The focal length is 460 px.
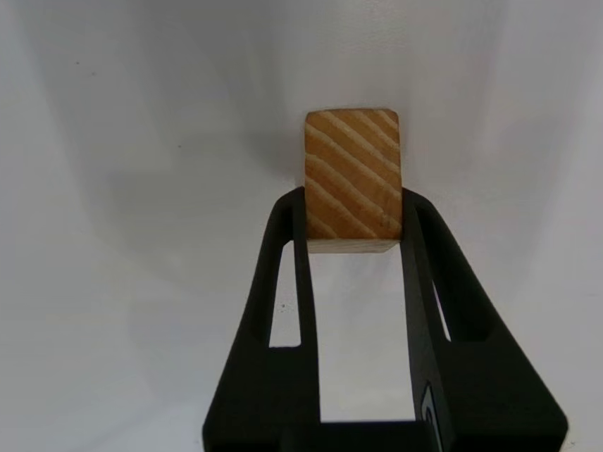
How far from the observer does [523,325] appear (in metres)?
0.185

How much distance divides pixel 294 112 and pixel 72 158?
0.062m

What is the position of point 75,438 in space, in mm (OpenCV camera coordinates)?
(-99, 93, 203)

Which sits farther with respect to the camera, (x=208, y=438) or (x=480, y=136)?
(x=480, y=136)

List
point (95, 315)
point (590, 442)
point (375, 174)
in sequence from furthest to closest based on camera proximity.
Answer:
point (590, 442)
point (95, 315)
point (375, 174)

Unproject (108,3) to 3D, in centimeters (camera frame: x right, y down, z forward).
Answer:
(-4.4, -5.1, 10.6)

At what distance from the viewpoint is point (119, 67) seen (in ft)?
0.375

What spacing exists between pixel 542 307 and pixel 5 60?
0.196 metres

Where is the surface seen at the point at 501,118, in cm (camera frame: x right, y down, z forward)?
(5.9, -3.2, 13.0)

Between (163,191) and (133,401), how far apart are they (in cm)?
10.4

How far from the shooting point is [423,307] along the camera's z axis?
8.8 cm

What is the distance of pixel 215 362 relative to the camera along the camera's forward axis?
7.16 inches

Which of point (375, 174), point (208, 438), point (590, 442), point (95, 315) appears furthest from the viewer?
point (590, 442)

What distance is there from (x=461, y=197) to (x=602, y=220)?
5.7 centimetres

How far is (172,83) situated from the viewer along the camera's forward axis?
117 millimetres

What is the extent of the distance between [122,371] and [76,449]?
0.061m

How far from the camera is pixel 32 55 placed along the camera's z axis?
111mm

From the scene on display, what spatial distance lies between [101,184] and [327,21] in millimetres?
77

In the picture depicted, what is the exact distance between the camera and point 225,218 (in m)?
0.143

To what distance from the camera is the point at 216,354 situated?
179 mm

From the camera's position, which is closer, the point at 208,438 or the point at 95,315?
the point at 208,438

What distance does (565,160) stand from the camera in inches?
5.51

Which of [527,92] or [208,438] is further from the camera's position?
[527,92]
